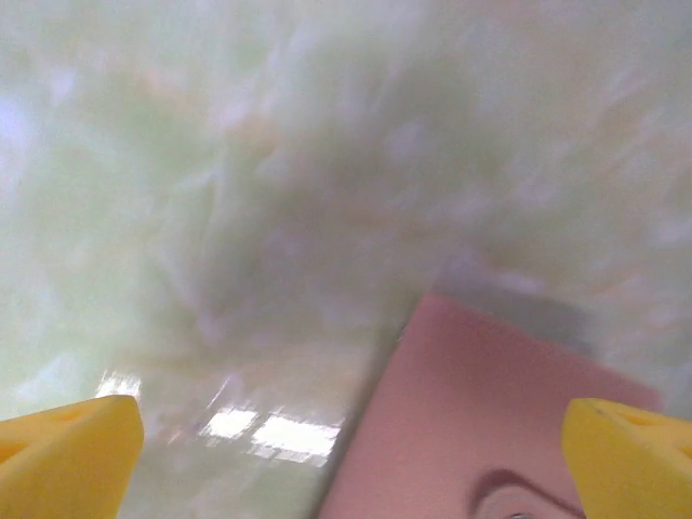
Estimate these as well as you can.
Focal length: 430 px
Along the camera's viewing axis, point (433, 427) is 126 mm out.
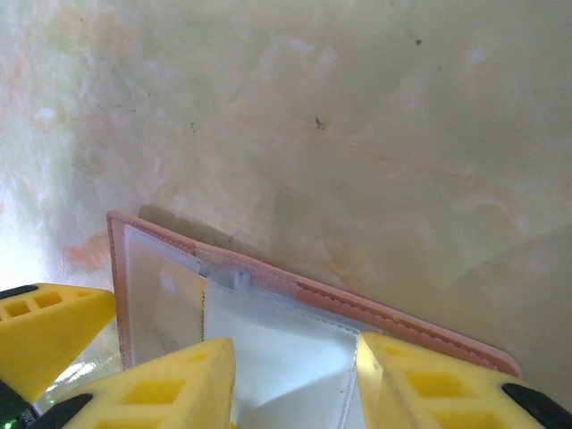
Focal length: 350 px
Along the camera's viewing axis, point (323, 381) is 103 mm out.
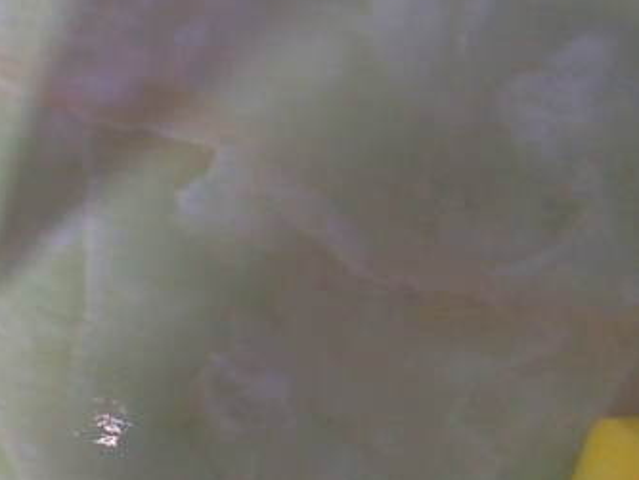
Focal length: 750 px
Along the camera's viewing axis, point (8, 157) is 93 mm out.
